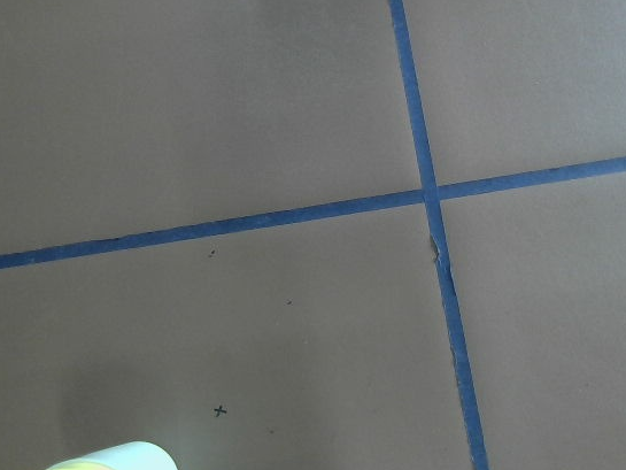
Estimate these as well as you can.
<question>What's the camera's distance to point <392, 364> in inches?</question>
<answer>14.1 inches or so.</answer>
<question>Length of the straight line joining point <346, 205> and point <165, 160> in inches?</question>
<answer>Close to 5.3 inches.</answer>
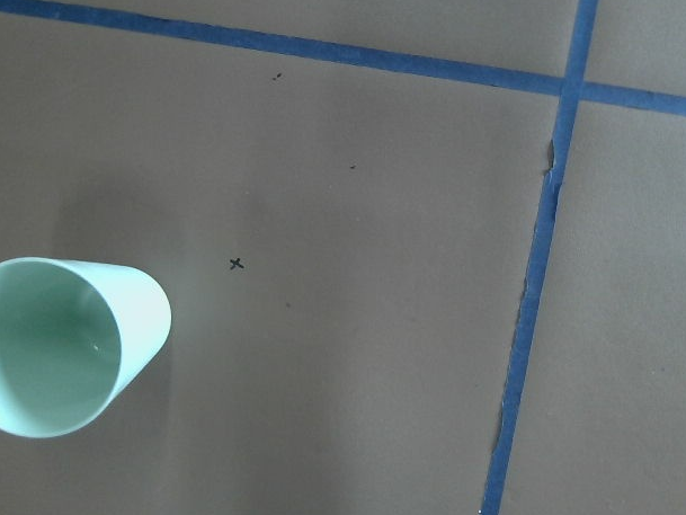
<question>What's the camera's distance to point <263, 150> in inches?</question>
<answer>11.4 inches or so.</answer>
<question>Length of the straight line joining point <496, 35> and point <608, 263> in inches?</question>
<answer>Close to 5.4 inches.</answer>
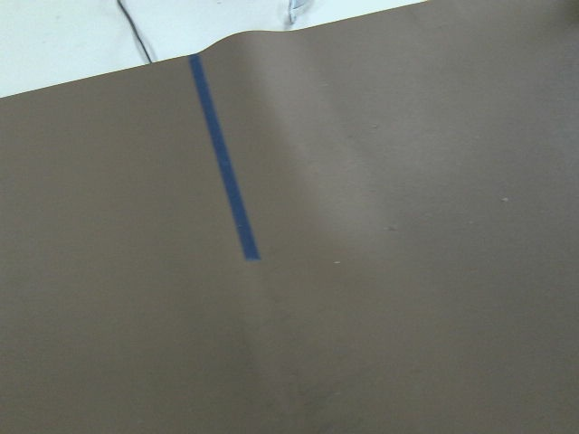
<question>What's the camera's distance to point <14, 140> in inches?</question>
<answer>13.3 inches or so.</answer>
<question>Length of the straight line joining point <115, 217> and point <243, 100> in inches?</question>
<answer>Close to 5.4 inches.</answer>
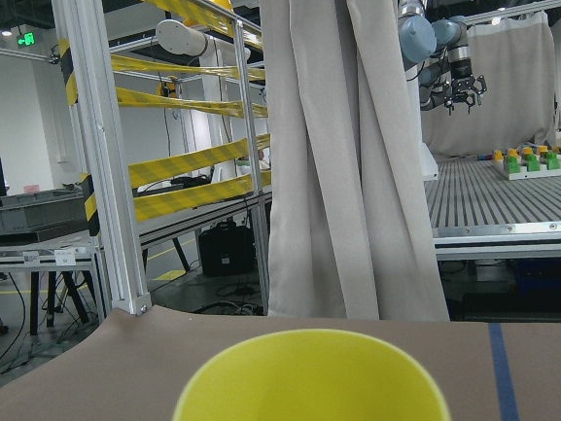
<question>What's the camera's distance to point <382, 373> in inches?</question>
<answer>5.5 inches or so.</answer>
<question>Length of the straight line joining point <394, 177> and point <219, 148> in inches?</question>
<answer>Close to 51.5 inches.</answer>
